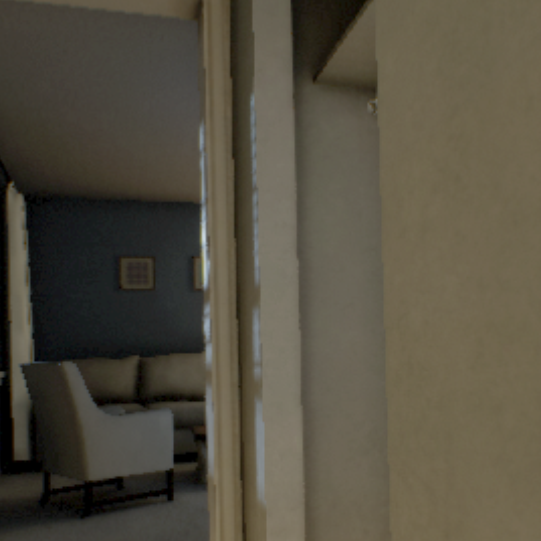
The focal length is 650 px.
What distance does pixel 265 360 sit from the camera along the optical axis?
1.91 metres

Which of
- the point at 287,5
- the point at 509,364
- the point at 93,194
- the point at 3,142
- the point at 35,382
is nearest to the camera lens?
the point at 509,364

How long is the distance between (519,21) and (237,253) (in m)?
1.60

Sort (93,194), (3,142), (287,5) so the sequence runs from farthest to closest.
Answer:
1. (93,194)
2. (3,142)
3. (287,5)

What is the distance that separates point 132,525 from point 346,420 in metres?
1.75

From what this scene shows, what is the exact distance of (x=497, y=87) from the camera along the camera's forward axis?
764 mm

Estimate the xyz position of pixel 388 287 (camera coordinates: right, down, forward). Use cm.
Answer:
(19, 3, 104)

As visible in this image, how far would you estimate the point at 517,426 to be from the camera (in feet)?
2.27

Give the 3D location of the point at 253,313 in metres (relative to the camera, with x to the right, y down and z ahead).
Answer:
(-0.05, 0.15, 2.02)

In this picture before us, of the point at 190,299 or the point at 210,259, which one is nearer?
the point at 210,259

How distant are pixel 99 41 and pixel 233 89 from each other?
1456 mm

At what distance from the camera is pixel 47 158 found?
5.31 m

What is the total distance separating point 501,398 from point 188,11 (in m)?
2.08

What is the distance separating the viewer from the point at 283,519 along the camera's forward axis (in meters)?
1.85

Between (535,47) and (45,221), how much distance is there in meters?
6.24

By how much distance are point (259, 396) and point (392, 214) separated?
1.05 m

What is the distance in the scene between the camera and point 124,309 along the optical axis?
21.3 ft

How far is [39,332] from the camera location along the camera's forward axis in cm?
626

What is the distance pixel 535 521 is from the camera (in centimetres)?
65

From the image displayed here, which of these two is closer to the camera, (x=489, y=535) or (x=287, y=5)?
(x=489, y=535)

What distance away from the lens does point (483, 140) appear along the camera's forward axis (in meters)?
0.79

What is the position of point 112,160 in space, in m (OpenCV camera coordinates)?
(-1.27, -0.84, 5.39)
